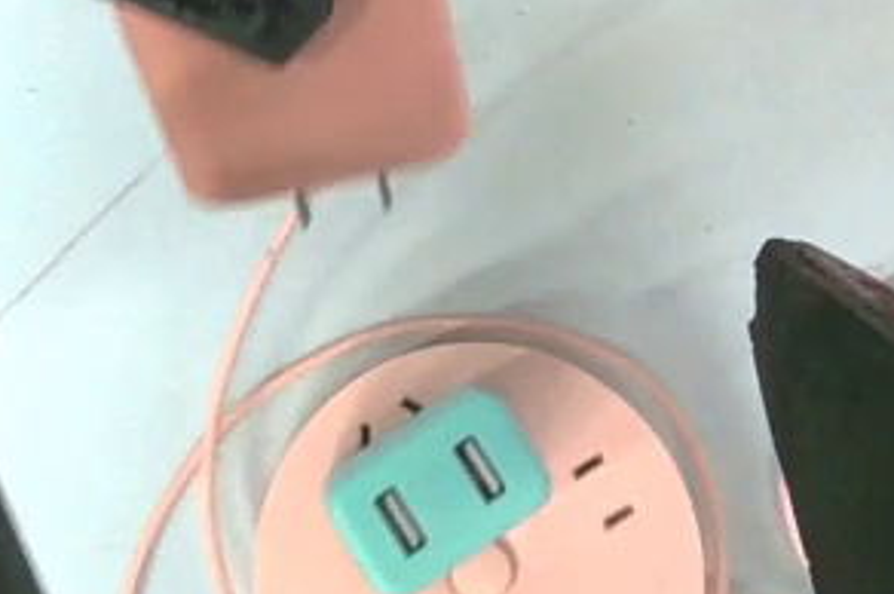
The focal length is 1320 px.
[request] In a re-render with exponential distance fog, which would show weaker contrast, the pink charger plug seen at <344, 114> or the teal plug seen at <442, 482>?
[reply] the teal plug
[request] Suppose a haze effect is added that grows stronger toward the bottom of the picture; which of the teal plug seen at <442, 482> or the pink charger plug seen at <344, 114> looks hazier?
[reply] the teal plug
